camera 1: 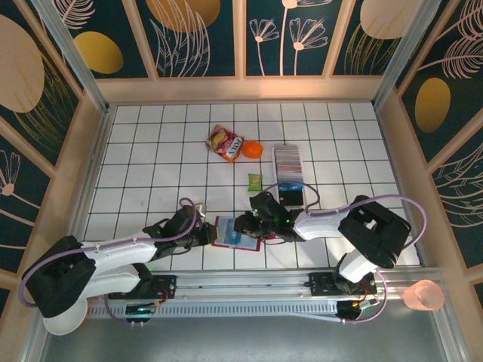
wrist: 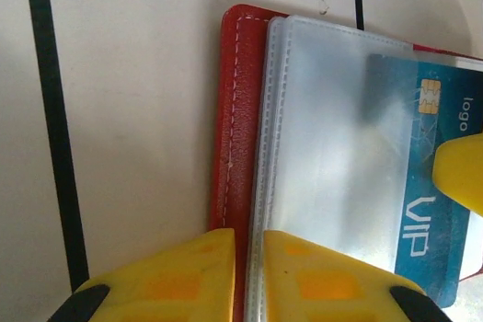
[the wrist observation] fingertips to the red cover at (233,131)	3 centimeters
